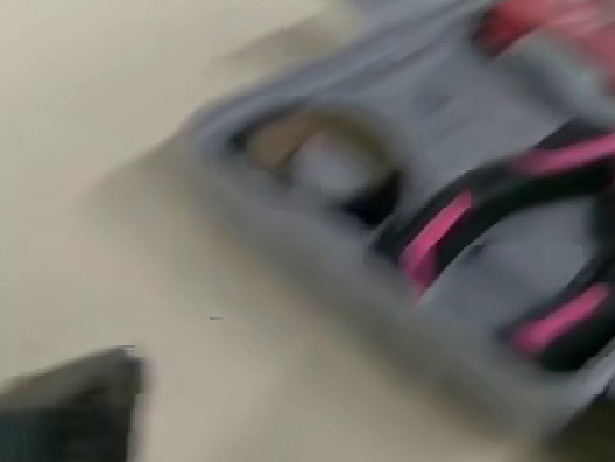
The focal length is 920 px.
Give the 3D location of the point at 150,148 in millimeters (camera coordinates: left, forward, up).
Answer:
(41, 248, 22)

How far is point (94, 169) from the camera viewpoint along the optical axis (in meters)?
0.236

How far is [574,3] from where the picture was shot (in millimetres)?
301

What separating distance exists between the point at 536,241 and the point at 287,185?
0.200 feet

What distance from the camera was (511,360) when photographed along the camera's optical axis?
17.8 cm

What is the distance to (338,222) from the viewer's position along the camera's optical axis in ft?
0.680

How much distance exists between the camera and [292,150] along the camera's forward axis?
0.730 feet

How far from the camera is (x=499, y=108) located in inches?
10.34

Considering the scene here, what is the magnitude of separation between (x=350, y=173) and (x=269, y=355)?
49mm

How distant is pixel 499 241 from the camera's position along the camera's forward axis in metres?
0.217

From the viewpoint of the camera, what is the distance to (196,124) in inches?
8.86

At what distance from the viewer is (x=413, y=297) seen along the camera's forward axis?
0.191 metres

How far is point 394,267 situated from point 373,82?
0.079 meters

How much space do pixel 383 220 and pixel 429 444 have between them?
54 millimetres

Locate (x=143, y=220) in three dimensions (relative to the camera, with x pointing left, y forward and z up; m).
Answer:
(0.039, 0.224, 0.002)

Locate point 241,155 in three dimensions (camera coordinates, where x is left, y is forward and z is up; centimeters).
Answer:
(1.5, 22.2, 1.8)

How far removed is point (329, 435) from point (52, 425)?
113 mm
